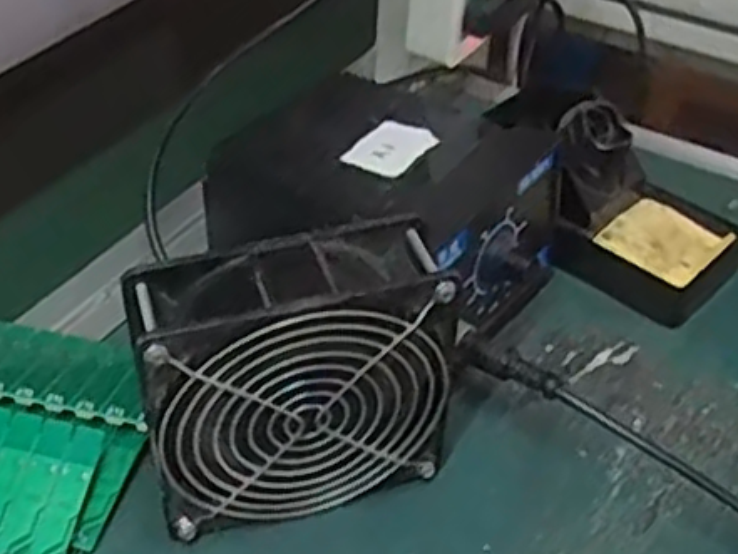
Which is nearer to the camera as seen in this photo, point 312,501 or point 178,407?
point 178,407

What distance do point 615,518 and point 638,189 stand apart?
20.5 centimetres

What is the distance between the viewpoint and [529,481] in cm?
43.6

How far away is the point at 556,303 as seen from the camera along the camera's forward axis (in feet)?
1.715

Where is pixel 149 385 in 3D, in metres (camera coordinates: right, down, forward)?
(-0.078, 0.039, 0.346)

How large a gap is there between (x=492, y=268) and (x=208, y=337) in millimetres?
168

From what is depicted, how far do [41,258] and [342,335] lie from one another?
400mm

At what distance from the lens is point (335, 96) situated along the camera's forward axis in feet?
1.693

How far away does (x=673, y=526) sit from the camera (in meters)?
0.425

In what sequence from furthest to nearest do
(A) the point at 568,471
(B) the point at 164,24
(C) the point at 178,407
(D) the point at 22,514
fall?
(B) the point at 164,24 → (A) the point at 568,471 → (D) the point at 22,514 → (C) the point at 178,407

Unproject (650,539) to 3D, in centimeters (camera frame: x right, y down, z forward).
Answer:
(11.8, 11.1, 41.9)

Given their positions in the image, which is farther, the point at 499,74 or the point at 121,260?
the point at 499,74

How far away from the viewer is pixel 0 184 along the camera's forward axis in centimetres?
82.8

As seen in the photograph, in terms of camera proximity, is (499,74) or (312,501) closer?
(312,501)

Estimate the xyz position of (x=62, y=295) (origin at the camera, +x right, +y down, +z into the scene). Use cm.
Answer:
(-18.2, 1.1, 57.5)

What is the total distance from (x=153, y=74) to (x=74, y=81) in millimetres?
65

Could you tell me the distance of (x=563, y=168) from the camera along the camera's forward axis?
51.0cm

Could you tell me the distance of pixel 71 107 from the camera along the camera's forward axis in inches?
32.12

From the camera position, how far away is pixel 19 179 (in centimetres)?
83.1

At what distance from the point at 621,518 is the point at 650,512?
13mm

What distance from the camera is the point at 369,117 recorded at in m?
0.490

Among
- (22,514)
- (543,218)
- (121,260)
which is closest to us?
(22,514)

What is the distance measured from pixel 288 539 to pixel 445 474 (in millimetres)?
75
